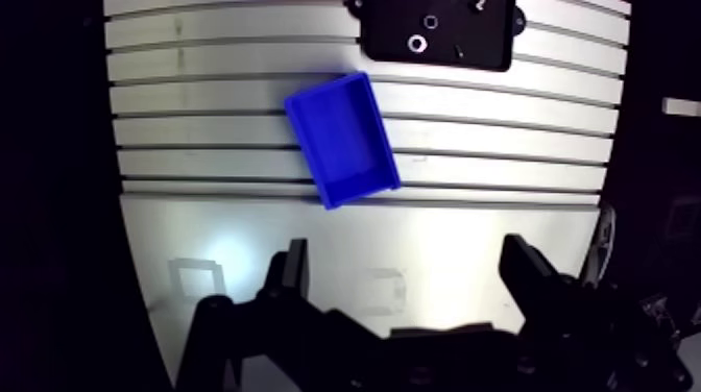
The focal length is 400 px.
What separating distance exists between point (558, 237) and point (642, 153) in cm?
147.0

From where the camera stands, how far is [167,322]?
67.8 centimetres

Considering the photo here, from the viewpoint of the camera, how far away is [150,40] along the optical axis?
485mm

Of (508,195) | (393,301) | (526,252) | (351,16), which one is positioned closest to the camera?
(526,252)

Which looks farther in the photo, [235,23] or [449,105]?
[449,105]

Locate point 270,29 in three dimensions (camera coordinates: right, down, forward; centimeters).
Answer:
(-8.4, -22.3, 48.5)

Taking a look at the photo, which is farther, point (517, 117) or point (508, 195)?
point (508, 195)

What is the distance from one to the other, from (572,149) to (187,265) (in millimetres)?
648

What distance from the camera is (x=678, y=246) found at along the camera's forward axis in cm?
173.7

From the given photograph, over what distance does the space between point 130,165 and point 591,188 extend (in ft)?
2.453

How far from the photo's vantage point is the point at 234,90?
51.9 cm

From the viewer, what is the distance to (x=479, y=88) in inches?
20.36

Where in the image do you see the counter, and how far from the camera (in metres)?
(502,136), 0.542 metres

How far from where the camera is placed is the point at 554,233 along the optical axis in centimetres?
59.6

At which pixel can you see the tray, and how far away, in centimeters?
(391, 21), 47.5 centimeters

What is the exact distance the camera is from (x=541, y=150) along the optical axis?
0.548 metres

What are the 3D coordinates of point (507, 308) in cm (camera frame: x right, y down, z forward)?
(31.4, 19.7, 66.4)

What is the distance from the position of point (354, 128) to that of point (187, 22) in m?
0.275

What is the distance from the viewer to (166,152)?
1.820ft
